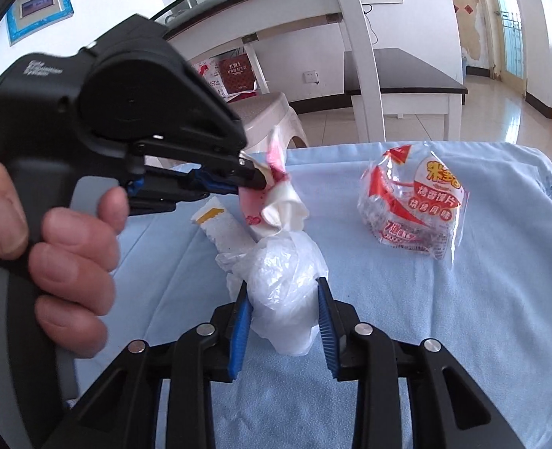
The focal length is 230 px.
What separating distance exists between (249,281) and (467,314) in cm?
12.7

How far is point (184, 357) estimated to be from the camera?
6.0 centimetres

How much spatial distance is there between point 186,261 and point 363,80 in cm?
45.0

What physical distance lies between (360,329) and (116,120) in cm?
11.5

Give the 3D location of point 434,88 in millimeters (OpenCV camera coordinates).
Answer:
(367, -318, 386)

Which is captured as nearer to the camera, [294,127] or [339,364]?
[339,364]

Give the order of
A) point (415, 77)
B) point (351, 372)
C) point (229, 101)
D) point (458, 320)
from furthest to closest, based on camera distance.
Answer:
point (229, 101)
point (415, 77)
point (458, 320)
point (351, 372)

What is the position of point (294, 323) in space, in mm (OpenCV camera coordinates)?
(8, 46, 102)

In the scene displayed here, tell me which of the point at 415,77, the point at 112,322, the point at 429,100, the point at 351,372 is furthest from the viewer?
the point at 415,77

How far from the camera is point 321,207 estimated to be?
189 millimetres

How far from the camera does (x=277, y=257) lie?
4.18 inches

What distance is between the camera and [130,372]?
5.0 cm

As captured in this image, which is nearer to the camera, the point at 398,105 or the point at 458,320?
the point at 458,320

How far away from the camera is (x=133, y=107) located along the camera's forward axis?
2.56 inches

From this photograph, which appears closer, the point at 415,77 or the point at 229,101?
the point at 415,77

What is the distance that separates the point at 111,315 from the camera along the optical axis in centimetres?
18.2

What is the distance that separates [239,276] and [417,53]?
1.734 metres

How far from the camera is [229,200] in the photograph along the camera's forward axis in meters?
0.234

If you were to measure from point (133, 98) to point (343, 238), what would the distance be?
151 mm

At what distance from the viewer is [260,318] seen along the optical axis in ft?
0.341

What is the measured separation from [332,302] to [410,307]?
6.3cm

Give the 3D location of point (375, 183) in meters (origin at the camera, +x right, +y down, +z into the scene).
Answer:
(0.063, -0.026, 0.138)

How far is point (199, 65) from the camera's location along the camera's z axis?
4.335 ft
